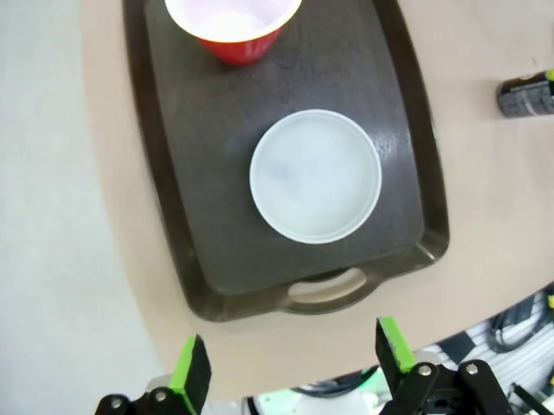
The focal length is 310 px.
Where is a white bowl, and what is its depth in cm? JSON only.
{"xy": [316, 177], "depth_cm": 31.3}
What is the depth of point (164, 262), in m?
0.324
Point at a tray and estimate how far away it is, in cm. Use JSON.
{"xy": [206, 111], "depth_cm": 30.6}
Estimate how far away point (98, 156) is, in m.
0.296
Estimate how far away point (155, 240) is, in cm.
31.9
